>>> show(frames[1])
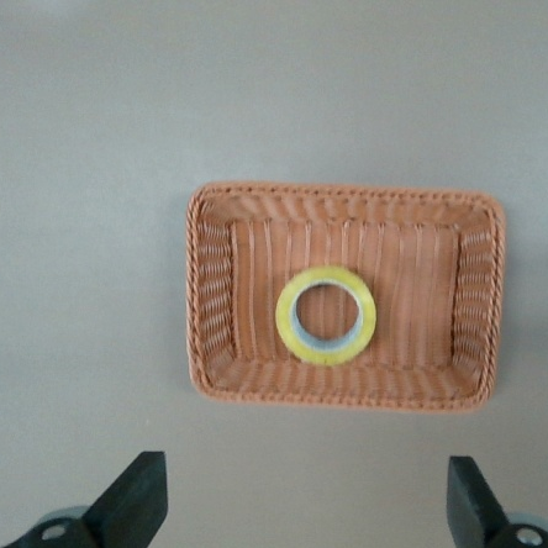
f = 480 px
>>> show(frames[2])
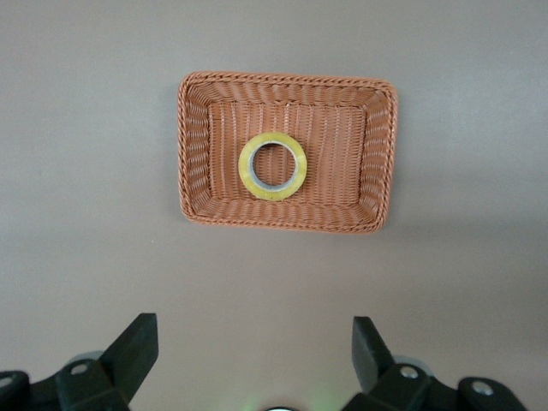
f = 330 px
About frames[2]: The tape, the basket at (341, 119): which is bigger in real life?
The basket
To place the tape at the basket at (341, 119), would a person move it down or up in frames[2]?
Up
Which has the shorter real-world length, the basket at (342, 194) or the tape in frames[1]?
The tape
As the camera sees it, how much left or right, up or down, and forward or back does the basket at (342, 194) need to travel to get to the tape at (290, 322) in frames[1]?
5.9 centimeters to the left / 14.0 centimeters down / 3.1 centimeters forward
